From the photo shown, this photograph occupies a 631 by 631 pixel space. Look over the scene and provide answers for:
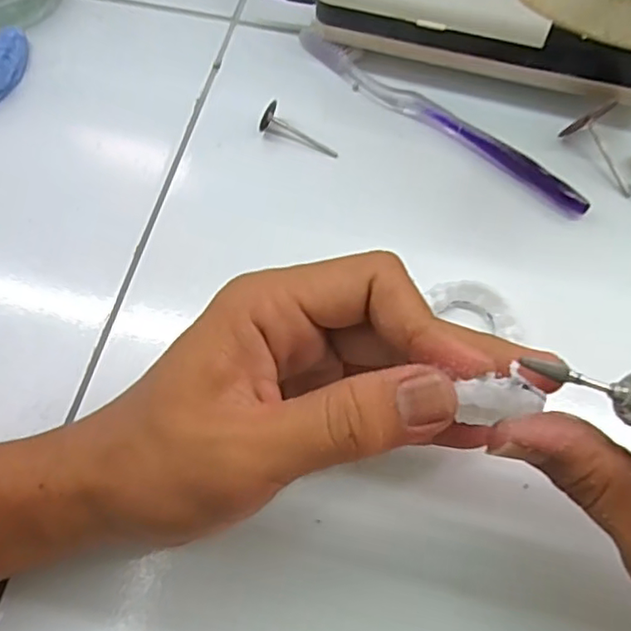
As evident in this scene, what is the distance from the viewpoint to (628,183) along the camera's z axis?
307 mm

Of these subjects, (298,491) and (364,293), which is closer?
(364,293)

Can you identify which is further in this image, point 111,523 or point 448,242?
point 448,242

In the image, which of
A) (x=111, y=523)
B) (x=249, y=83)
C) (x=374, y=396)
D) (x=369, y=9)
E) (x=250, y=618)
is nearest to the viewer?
(x=374, y=396)

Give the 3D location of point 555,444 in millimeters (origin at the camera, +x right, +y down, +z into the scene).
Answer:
(69, 37, 172)

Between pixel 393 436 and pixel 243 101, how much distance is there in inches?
9.26

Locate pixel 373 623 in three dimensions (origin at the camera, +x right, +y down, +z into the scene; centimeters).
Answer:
(2.3, 12.2, 23.7)

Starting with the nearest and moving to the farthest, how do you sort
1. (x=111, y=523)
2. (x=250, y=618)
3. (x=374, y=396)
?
(x=374, y=396)
(x=111, y=523)
(x=250, y=618)

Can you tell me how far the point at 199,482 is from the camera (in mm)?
171

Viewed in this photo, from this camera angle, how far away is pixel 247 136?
327 millimetres

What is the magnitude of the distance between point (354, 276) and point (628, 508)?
0.347ft

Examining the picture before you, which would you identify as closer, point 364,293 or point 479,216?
point 364,293

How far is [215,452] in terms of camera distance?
0.170 meters

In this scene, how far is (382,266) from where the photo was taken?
0.625 ft

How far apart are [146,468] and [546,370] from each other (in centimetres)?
12.1

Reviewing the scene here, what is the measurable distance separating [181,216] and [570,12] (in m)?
0.197

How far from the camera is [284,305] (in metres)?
0.192

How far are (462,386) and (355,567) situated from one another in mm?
107

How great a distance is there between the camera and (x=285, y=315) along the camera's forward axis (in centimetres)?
19.2

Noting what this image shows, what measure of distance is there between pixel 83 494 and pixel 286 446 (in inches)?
2.88

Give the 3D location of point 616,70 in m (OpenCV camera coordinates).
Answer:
(0.153, -0.124, 0.302)

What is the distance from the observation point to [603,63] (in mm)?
304

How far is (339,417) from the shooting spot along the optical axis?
17.1cm
